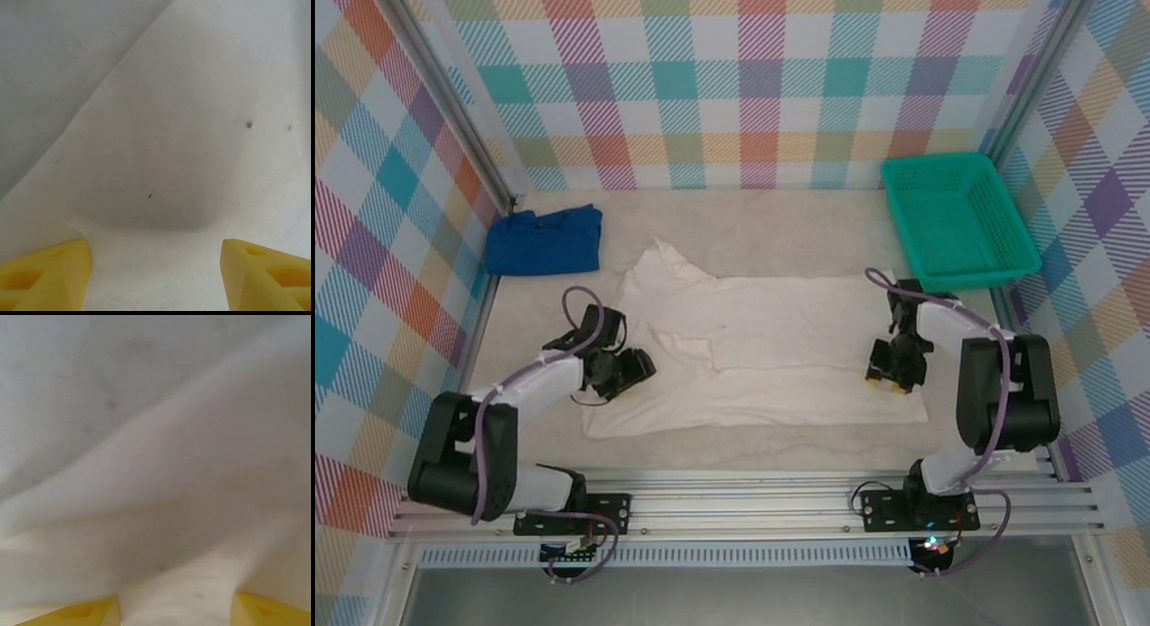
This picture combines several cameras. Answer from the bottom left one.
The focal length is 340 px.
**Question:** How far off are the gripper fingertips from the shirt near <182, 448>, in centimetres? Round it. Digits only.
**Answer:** 5

